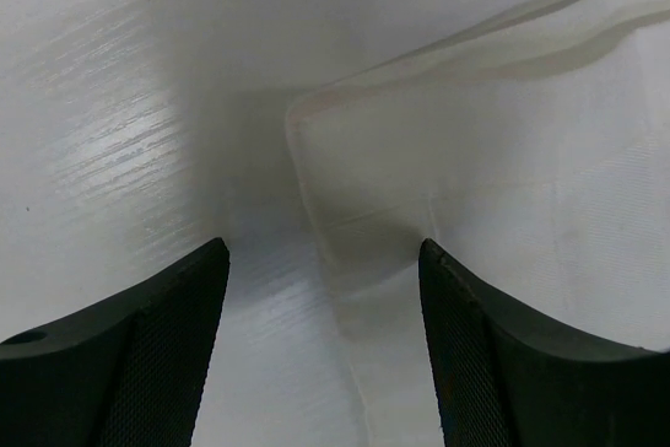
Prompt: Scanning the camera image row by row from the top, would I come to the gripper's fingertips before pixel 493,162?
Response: No

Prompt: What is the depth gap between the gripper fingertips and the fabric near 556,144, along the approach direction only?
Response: 1.0 inches

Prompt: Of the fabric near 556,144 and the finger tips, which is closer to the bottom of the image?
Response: The finger tips

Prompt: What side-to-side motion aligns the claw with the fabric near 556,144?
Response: Right 2.9 inches

